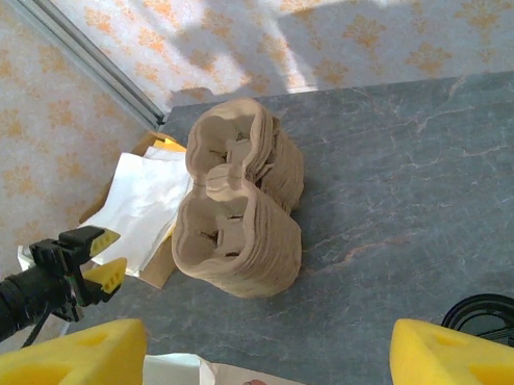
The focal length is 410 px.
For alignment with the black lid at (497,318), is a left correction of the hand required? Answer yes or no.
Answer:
No
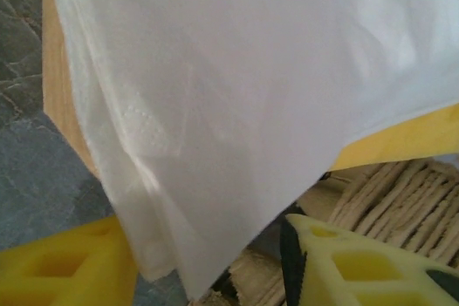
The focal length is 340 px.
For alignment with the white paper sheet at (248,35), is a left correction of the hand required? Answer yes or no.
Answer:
No
